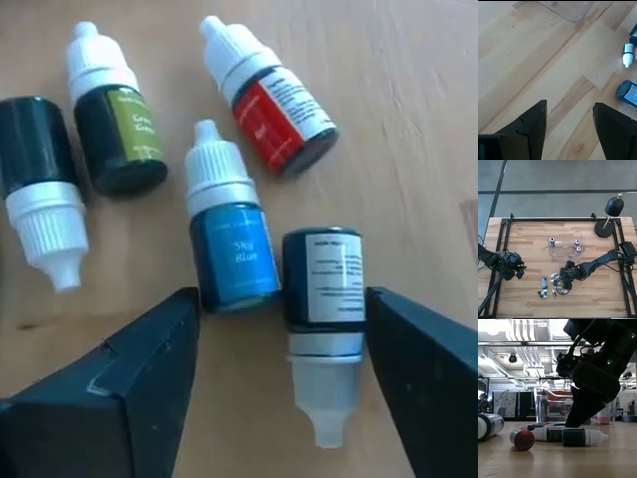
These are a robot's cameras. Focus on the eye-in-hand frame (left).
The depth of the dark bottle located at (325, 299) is 93 mm.
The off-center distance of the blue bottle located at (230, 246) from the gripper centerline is 15 mm to the left.
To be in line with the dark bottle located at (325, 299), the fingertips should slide 6 mm to the right.
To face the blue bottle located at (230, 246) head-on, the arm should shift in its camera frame up.
